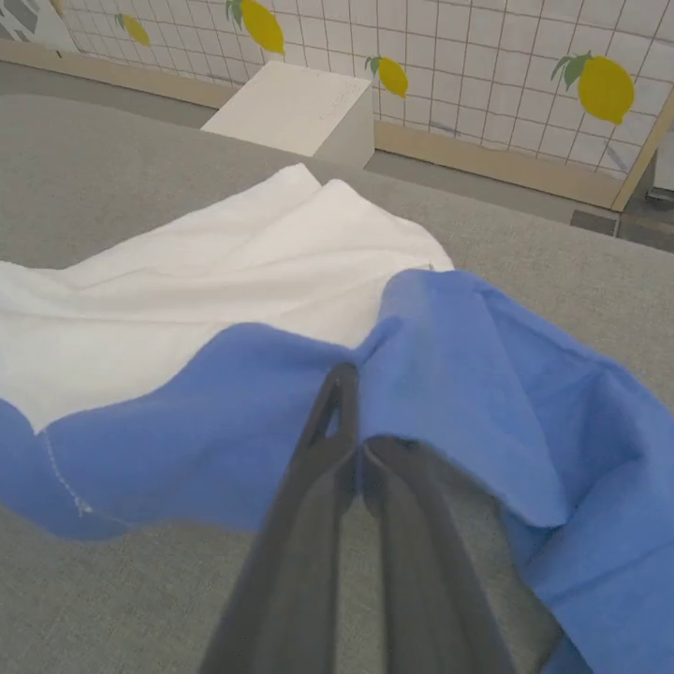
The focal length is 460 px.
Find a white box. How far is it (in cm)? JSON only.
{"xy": [300, 110], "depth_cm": 79.4}
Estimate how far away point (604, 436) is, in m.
0.197
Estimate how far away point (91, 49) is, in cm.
109.3
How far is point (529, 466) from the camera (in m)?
0.167
